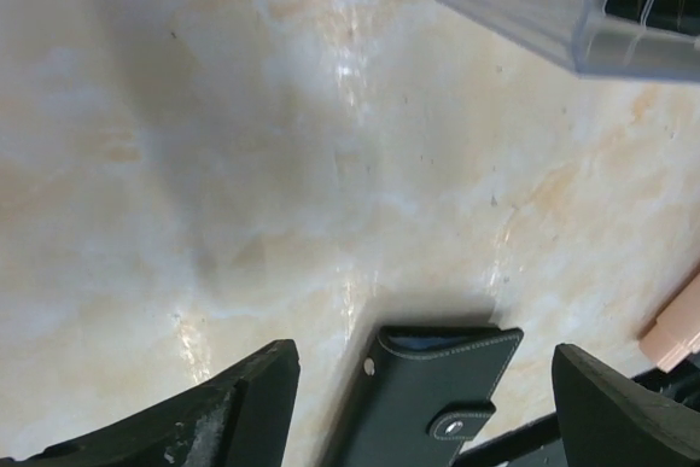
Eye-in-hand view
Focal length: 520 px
the black card holder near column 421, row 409 depth estimate = 0.234m
